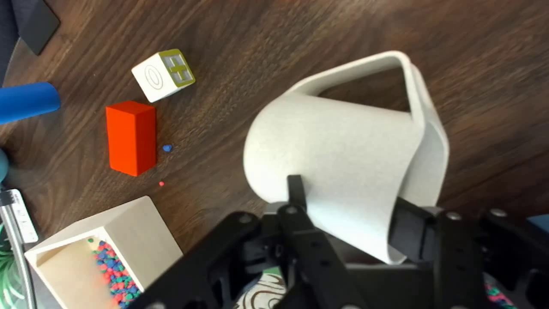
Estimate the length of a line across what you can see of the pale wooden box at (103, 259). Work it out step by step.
Physical size: about 15.0 cm
Edge pixels: (50, 291), (165, 223)
Size in pixels = sqrt((165 - 50)^2 + (291 - 223)^2) = 134 px
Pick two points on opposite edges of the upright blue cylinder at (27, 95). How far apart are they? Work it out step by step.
Physical size: about 3.2 cm
Edge pixels: (26, 84), (31, 117)
Size in pixels = sqrt((31 - 26)^2 + (117 - 84)^2) = 33 px
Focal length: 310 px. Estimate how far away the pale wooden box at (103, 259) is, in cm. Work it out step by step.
Depth = focal length * physical size / size in pixels = 310 * 15.0 / 134 = 34.7 cm
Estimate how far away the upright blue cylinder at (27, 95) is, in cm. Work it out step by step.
Depth = focal length * physical size / size in pixels = 310 * 3.2 / 33 = 30.1 cm
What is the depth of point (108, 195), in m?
0.36
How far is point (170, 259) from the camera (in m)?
0.34
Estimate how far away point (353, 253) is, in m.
0.29
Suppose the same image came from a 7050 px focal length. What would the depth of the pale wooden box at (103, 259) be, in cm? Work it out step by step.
Depth = focal length * physical size / size in pixels = 7050 * 15.0 / 134 = 789.2 cm
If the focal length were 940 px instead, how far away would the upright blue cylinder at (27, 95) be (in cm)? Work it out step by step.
Depth = focal length * physical size / size in pixels = 940 * 3.2 / 33 = 91.2 cm
